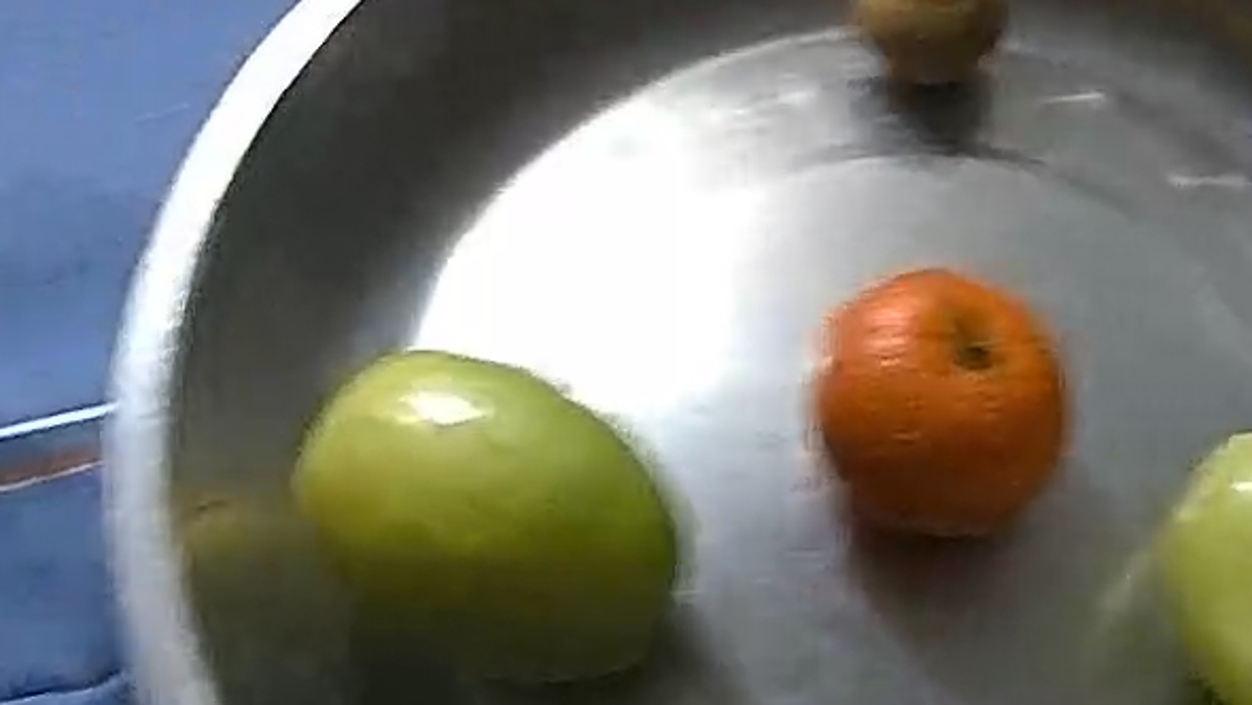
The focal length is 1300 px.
From the camera's view, a person staring at the green apple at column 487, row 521 hears 'look at the brown fruit at column 934, row 3'. Which way do they turn, right or left? -> right
If this image were shown on a transparent display and viewed from its back, is the green apple to the right or left of the brown fruit at column 934, row 3? -> right
Scanning upward from the bottom edge of the image, which of the green apple or the brown fruit at column 934, row 3 do you hit last? -> the brown fruit
